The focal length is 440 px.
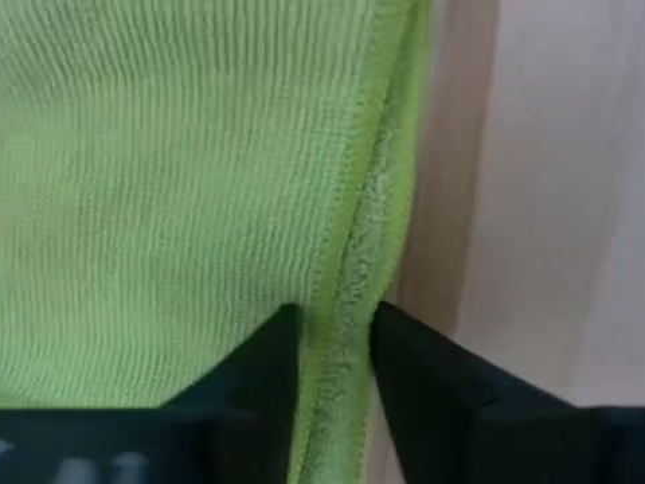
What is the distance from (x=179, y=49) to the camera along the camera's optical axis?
9.4 cm

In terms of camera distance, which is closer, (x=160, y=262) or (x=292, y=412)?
(x=292, y=412)

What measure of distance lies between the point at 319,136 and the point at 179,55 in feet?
0.118

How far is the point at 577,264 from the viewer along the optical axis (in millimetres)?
94

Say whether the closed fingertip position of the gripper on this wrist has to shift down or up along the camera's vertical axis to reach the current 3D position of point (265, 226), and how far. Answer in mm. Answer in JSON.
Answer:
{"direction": "up", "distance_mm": 24}

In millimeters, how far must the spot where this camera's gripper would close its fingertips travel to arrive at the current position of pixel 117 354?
59

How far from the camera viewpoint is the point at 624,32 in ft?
0.275

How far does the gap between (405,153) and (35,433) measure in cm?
7.9

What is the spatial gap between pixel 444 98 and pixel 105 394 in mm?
114

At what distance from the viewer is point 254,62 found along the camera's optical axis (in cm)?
9.4

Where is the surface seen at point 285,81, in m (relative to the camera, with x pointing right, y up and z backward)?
(-0.008, 0.035, -0.094)

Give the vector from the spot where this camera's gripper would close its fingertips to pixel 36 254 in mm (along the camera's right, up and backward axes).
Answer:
(-79, 17, 0)

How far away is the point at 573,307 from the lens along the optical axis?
0.315 ft

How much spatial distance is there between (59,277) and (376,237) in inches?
3.31

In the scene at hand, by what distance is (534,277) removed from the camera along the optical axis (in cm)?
9.5

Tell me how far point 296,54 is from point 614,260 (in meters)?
0.079

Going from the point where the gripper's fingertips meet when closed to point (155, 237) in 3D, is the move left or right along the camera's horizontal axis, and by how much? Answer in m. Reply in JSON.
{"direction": "left", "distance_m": 0.044}

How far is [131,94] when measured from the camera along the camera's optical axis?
0.098 m

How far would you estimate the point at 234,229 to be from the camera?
10.1cm

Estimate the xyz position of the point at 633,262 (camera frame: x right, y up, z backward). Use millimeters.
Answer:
(64, -4, -93)

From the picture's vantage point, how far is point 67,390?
4.65 inches

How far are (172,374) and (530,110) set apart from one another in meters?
0.105

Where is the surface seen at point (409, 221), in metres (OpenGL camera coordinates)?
(0.018, 0.004, -0.096)
